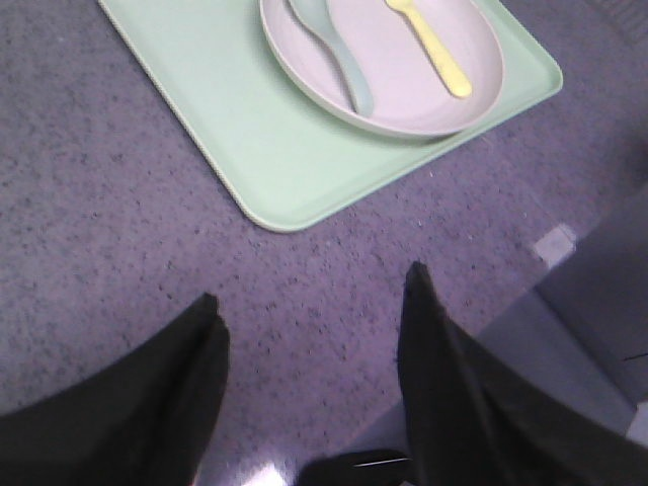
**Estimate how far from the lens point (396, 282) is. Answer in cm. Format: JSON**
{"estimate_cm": 35.1}

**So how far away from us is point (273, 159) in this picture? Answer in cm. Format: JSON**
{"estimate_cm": 36.7}

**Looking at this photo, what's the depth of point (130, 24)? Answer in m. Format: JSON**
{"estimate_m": 0.383}

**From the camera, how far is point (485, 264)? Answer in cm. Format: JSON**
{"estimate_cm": 38.1}

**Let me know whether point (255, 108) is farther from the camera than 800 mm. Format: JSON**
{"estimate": false}

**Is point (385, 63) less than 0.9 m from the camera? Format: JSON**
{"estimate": true}

